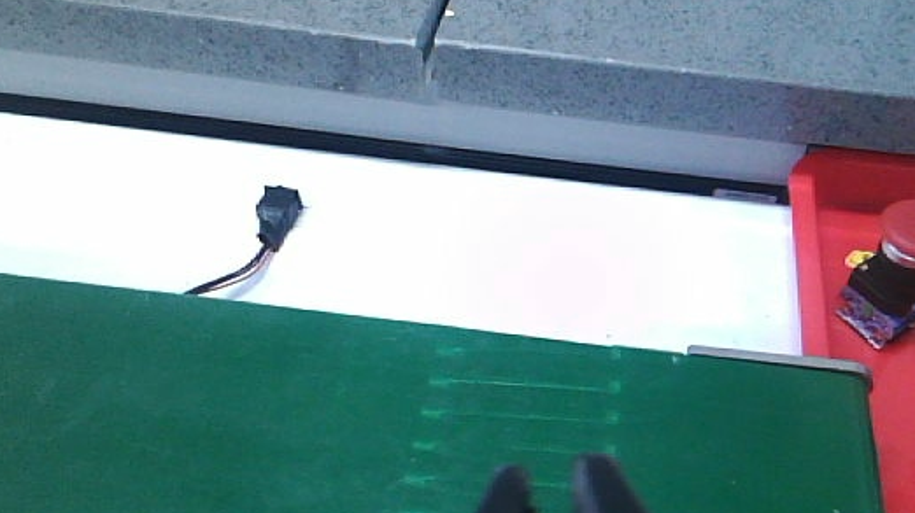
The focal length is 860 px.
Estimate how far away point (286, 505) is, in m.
0.320
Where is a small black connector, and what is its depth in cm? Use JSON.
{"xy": [279, 207], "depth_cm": 49.4}
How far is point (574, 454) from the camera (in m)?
0.338
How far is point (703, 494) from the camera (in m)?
0.330
